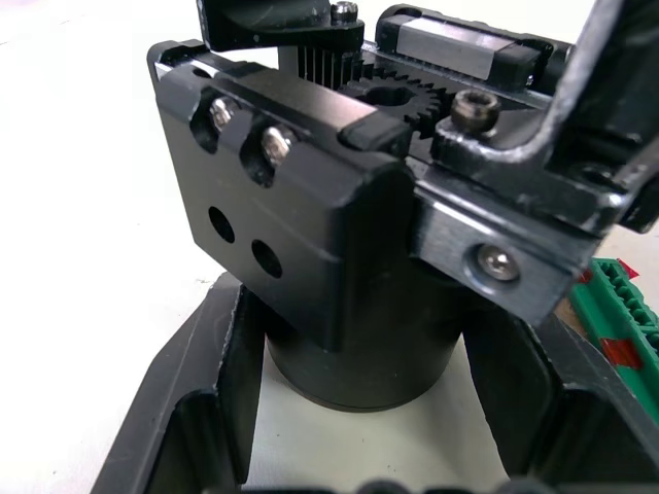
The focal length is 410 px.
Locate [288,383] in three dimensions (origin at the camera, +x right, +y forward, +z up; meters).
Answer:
(-0.009, 0.086, -0.029)

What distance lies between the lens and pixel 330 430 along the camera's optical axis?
0.291 feet

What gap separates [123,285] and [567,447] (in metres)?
0.105

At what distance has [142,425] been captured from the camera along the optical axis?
55mm

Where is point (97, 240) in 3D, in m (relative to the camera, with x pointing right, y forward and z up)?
(-0.069, 0.120, 0.001)

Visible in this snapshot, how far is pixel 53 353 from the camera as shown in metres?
0.095

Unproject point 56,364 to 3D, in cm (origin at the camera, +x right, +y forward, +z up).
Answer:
(-6.4, 9.4, -2.8)

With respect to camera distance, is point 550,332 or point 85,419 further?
point 85,419

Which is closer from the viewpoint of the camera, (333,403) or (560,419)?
(560,419)

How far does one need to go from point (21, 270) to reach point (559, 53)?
13.6 cm

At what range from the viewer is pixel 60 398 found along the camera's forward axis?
0.088 m

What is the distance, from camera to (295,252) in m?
0.054

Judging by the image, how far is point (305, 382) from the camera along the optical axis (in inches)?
3.19

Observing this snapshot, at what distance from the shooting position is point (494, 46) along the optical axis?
65 millimetres

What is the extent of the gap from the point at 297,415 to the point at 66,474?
46 millimetres

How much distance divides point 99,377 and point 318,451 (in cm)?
5.2

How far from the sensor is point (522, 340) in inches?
2.58

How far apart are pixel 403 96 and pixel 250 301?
0.044 meters

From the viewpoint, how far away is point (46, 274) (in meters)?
0.110

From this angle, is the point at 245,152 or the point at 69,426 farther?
the point at 69,426

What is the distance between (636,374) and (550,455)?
0.159ft
